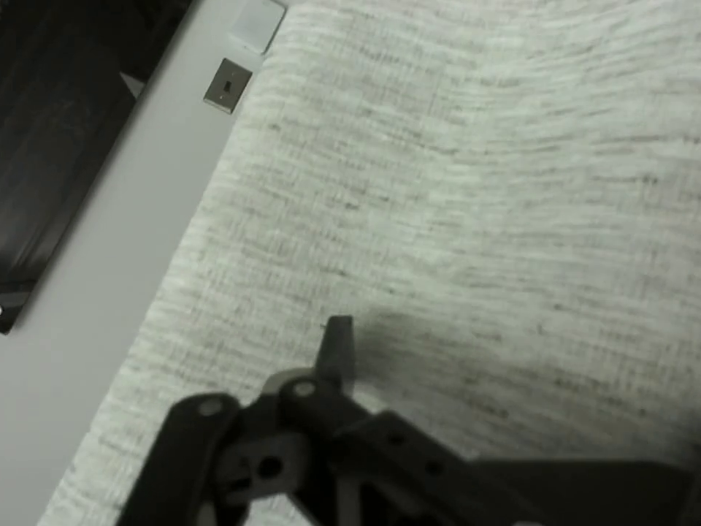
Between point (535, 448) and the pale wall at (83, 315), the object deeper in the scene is the pale wall at (83, 315).
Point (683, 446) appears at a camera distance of 0.11 m.
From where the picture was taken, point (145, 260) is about 1.19 m away.
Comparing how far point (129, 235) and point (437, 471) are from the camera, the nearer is point (437, 471).
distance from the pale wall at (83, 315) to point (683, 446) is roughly 1.23 m
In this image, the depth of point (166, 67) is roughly 1.25 m.
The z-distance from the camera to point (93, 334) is 1.17 m.
